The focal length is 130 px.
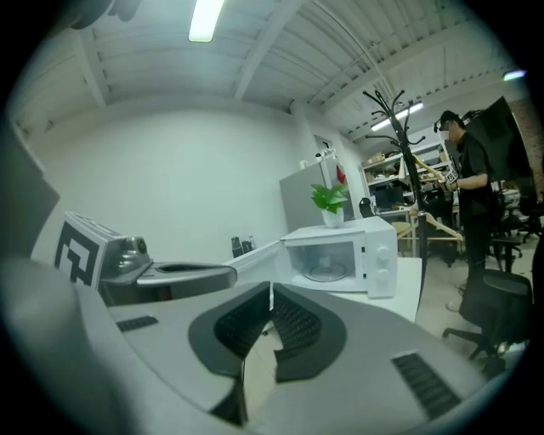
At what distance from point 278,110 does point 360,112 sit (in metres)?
1.96

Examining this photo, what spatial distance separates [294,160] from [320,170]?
0.75 m

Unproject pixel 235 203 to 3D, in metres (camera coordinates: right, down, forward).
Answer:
(-0.342, -0.128, 1.152)

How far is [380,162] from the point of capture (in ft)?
7.63

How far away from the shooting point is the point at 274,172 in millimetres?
1412

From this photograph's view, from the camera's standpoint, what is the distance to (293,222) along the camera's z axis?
1.28 meters

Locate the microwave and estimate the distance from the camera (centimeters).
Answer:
[340,254], 60.5 centimeters

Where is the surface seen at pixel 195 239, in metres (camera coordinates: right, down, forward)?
(-0.625, 0.177, 0.944)

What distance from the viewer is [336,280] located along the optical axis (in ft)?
1.56

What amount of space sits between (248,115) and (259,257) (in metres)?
1.72

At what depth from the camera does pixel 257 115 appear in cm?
142.2

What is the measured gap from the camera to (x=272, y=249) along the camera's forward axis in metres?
0.50

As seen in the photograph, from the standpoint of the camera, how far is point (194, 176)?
0.99 meters

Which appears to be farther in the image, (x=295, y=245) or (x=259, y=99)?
(x=259, y=99)

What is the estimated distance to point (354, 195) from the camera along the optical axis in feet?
6.42

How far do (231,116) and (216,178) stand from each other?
2.750 feet

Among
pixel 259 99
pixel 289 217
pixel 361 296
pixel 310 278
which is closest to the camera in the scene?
pixel 361 296

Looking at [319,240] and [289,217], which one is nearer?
[319,240]
